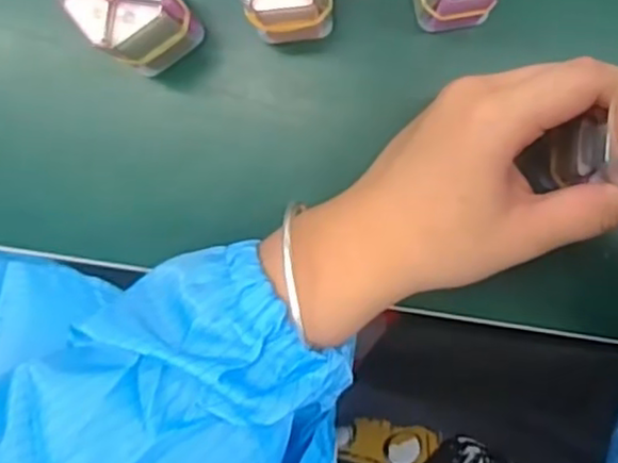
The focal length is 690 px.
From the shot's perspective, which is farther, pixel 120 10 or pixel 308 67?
pixel 308 67

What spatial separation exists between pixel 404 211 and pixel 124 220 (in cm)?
13.9

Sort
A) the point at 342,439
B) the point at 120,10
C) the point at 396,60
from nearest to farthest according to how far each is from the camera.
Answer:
1. the point at 120,10
2. the point at 396,60
3. the point at 342,439

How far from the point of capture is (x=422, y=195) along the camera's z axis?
0.829 feet

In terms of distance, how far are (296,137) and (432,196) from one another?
0.085m

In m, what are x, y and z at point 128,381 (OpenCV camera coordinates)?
(-0.061, 0.049, 0.271)

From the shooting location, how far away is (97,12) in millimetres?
263

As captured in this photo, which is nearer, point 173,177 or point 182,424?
point 182,424

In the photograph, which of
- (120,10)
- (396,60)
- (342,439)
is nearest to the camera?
(120,10)

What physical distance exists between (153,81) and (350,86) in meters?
0.089

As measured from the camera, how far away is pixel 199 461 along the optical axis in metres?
0.265

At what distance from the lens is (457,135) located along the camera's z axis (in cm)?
24.3

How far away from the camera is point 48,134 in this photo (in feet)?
1.086

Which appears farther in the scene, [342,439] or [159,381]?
[342,439]

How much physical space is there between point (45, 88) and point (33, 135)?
22 millimetres

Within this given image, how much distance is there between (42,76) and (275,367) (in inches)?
6.81

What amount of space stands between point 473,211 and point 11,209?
21.0 cm

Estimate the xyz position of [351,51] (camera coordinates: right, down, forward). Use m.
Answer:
(0.020, -0.086, 0.317)

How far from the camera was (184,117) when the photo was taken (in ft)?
1.053

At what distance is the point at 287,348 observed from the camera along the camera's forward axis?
0.267 meters

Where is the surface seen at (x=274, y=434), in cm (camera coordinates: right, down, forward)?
(-1.0, 7.0, 27.0)

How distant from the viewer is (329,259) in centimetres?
26.8

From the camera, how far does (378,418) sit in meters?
0.416
